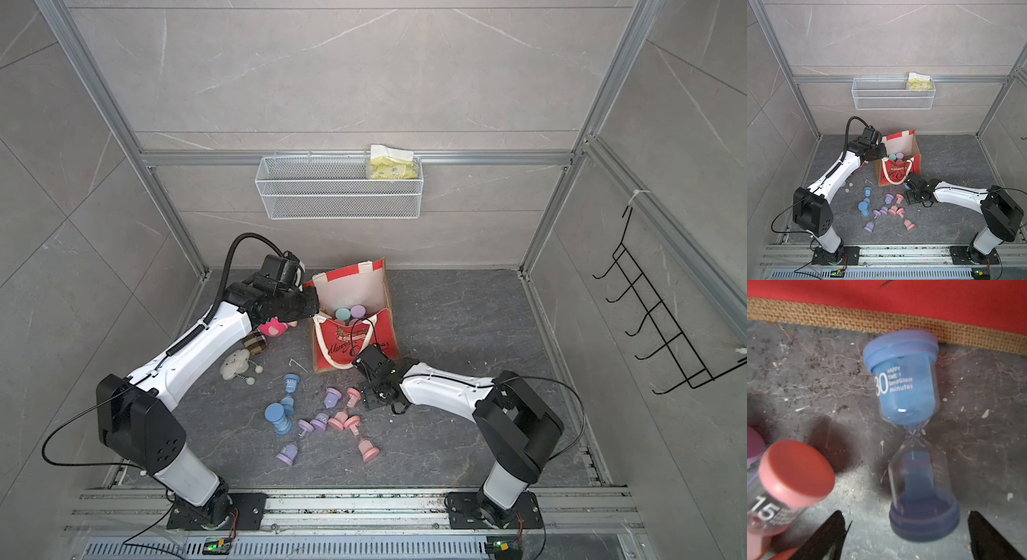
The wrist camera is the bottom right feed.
Question: left/right + up/down from the tool axis to the canvas bag @ column 936, row 300
Answer in a sentence.
Answer: You point straight at the canvas bag @ column 936, row 300 after moving 0.6 inches to the right and 4.2 inches up.

Question: distance from fingertips to the pink hourglass @ column 785, row 481? Answer in a sentence.
Answer: The straight-line distance between the gripper tips and the pink hourglass @ column 785, row 481 is 2.8 inches.

Question: Looking at the wrist camera feed, what's the up/down separation between the blue hourglass @ column 907, row 385 and the gripper's pointing line? Answer in a sentence.
Answer: For the arm to point straight at the blue hourglass @ column 907, row 385, its up/down shift in the gripper's own frame is 2.7 inches up.

Question: What is the forward (approach-axis) distance from the jaw tips to the blue hourglass @ column 907, row 385? Answer in a sentence.
Answer: The axial distance from the jaws to the blue hourglass @ column 907, row 385 is 0.8 inches.

Question: how far forward must the claw go to be level with the canvas bag @ column 936, row 300
Answer in a sentence.
Answer: Along the gripper's pointing direction, the canvas bag @ column 936, row 300 lies ahead of the fingertips by 2.3 inches.

